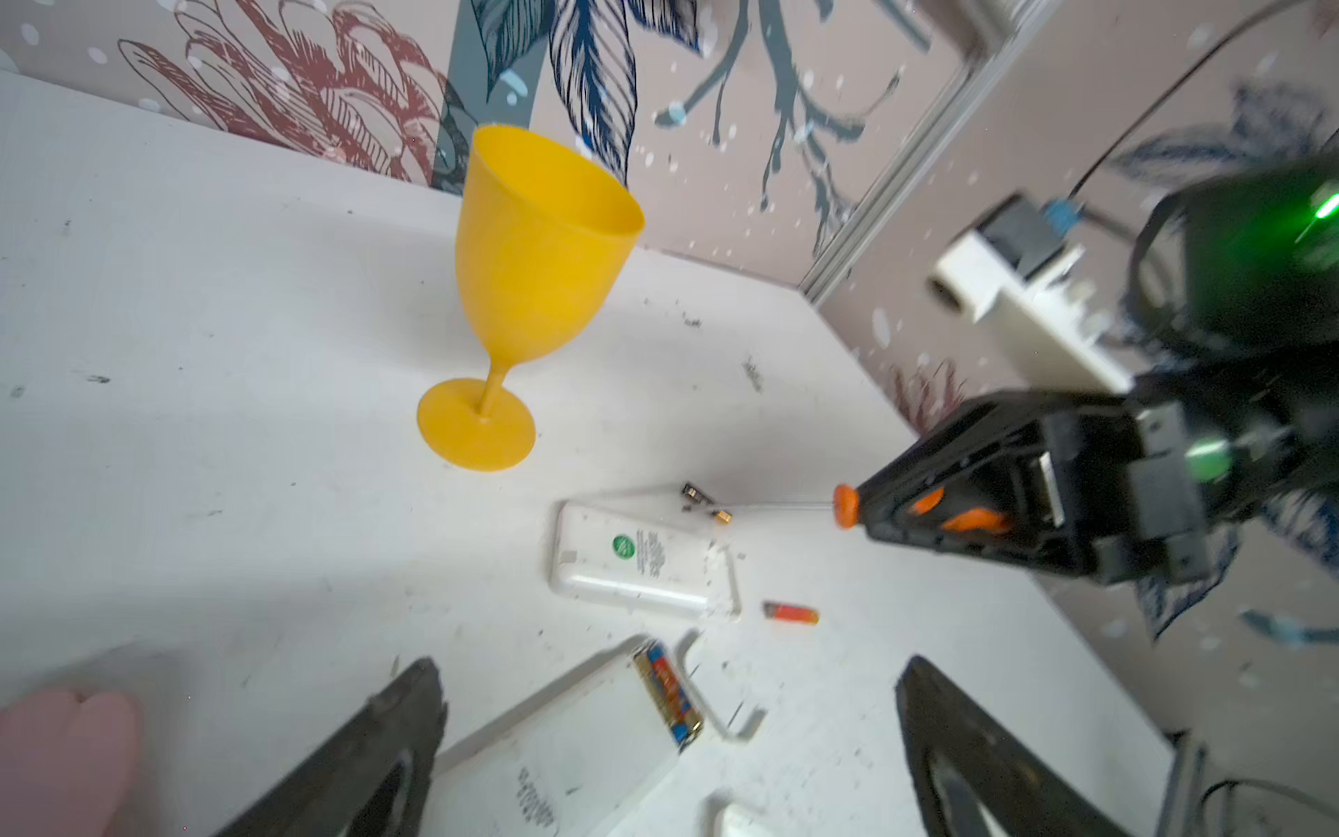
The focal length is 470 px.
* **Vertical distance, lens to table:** 0.251m
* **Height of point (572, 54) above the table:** 0.146m
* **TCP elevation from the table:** 0.162m
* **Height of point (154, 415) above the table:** 0.000m
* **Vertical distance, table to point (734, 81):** 0.201m
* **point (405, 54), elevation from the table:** 0.087m
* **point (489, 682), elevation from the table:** 0.000m
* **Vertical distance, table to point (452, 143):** 0.028m
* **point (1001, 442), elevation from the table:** 0.195m
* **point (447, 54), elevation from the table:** 0.100m
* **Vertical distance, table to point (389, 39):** 0.093m
